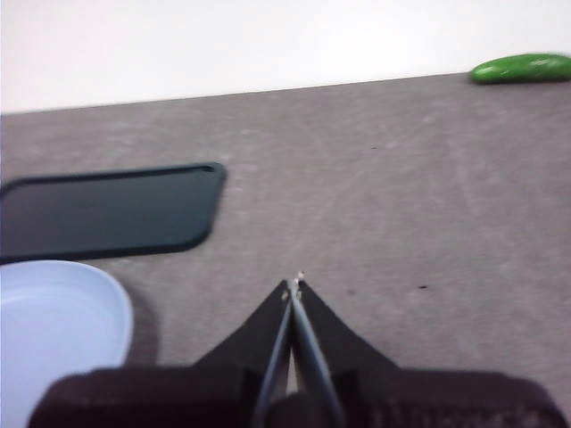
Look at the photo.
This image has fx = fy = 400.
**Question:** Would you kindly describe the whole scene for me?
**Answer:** A robot's gripper reaches in from the bottom of the view over a greyish-brown surface. On the left are a dark, flat tray and a pale, round plate-like item, both partly out of view. A long green vegetable lies near the far edge at the upper right, with a plain white background behind.

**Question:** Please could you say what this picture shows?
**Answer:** It shows a gripper above a greyish-brown surface with a dark tray, a pale round dish and a green vegetable on it.

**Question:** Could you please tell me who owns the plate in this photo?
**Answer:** I can't tell from the photo.

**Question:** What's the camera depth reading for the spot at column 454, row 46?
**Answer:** 28.1 inches

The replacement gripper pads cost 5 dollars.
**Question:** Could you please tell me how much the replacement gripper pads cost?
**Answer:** 5 dollars.

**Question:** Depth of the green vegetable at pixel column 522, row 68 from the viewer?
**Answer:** 25.0 inches

